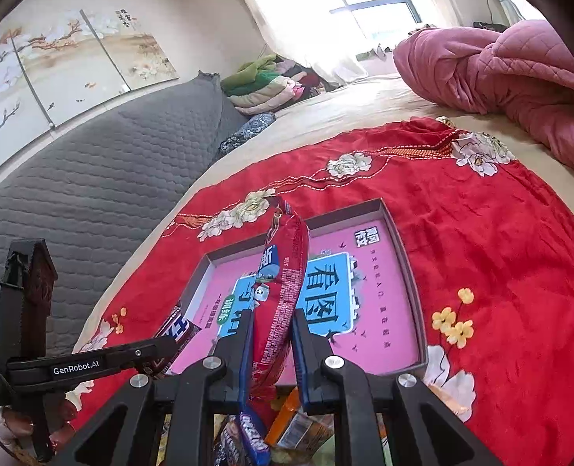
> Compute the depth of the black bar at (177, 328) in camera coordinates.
roughly 18.8 centimetres
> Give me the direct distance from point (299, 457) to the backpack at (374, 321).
no backpack in this image
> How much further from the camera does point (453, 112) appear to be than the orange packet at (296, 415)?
roughly 36.2 centimetres
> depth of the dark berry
no dark berry visible
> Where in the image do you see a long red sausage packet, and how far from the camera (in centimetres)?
(285, 270), 11.5 centimetres
